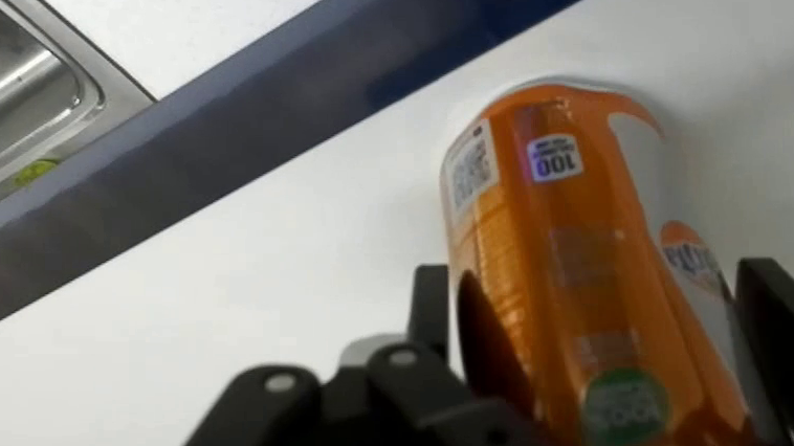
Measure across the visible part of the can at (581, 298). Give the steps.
Physical size ≈ 5.3 cm
Opposite edges: (461, 342), (711, 252)
Apparent size = √((711 - 461)² + (342 - 252)²) = 266 px
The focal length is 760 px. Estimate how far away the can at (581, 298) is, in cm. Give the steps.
Depth = focal length × physical size / apparent size = 760 × 5.3 / 266 = 15.1 cm
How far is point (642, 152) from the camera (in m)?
0.164
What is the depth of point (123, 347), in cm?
23.0
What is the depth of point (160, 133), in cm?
24.4
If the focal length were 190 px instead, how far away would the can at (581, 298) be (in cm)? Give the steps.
Depth = focal length × physical size / apparent size = 190 × 5.3 / 266 = 3.8 cm
